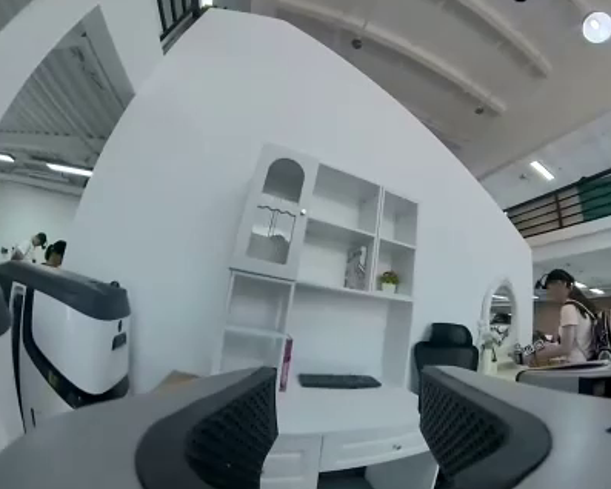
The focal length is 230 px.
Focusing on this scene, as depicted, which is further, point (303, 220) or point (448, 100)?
point (448, 100)

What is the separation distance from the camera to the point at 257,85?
1675mm

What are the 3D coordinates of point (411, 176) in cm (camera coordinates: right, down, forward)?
(87.9, -59.0, 177.5)

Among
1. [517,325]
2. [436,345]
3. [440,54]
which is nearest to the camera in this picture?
[436,345]

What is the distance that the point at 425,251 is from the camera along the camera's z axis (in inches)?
64.24

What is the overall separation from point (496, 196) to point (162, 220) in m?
6.885

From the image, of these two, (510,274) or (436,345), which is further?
(510,274)

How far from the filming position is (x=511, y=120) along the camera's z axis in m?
3.907

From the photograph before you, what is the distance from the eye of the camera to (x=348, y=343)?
1.373 m

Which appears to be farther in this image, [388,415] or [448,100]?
[448,100]

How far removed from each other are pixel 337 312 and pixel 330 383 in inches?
17.04

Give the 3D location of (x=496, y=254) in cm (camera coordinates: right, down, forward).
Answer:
(187.6, 9.3, 182.1)

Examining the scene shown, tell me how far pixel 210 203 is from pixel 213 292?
1.762ft

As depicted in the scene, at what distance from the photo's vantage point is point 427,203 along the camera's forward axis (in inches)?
68.64

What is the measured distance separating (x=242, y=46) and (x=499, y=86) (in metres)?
5.774

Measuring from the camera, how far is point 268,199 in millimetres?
1140

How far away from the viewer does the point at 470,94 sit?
409.5 cm

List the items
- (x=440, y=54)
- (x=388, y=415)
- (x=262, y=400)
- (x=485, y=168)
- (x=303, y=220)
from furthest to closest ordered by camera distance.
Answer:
1. (x=485, y=168)
2. (x=440, y=54)
3. (x=303, y=220)
4. (x=388, y=415)
5. (x=262, y=400)

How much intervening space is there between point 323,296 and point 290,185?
693 mm

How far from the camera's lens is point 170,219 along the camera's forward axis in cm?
135.3

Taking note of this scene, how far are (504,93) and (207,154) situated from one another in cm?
655.0

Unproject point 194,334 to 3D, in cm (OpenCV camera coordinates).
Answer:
(-63.9, 50.0, 124.1)

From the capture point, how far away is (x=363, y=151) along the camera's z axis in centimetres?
172.5
